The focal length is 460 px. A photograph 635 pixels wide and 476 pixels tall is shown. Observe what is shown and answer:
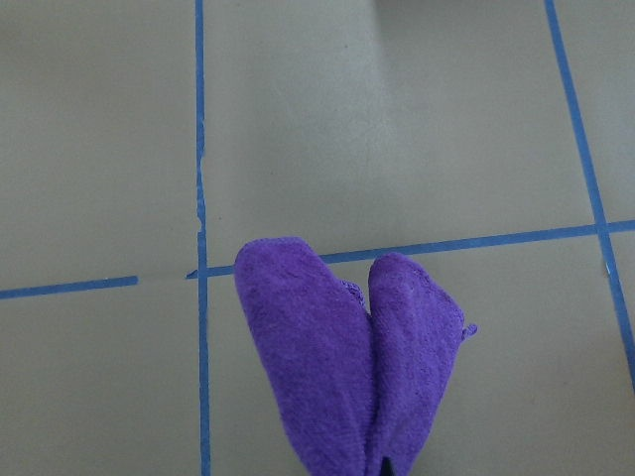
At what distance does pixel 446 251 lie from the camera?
18.09 inches

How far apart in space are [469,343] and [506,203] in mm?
145

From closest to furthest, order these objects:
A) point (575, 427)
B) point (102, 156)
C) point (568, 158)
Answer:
point (575, 427)
point (568, 158)
point (102, 156)

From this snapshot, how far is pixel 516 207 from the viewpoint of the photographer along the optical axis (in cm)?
46.1

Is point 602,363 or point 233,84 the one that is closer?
point 602,363

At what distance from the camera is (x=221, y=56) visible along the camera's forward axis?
0.545 meters

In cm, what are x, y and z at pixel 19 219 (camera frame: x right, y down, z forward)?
(-34.6, -2.0, 52.9)

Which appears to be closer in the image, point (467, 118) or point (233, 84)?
point (467, 118)

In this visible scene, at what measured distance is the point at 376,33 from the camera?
52.6 cm

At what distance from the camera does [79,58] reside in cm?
57.0

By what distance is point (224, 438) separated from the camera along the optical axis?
44.5 cm

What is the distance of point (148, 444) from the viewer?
1.487ft

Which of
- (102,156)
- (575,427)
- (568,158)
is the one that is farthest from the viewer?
(102,156)

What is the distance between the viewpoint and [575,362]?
422 millimetres

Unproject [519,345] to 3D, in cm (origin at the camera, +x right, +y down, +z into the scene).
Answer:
(18.9, 10.3, 43.1)

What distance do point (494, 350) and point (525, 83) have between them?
11.11 inches

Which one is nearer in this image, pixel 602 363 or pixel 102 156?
pixel 602 363

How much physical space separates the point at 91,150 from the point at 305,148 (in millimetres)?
253

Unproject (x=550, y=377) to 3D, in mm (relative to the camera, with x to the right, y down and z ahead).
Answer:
(213, 130, 421)

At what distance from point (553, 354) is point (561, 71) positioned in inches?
11.59

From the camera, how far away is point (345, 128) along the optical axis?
0.504 meters

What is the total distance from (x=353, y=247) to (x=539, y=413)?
22.9 cm
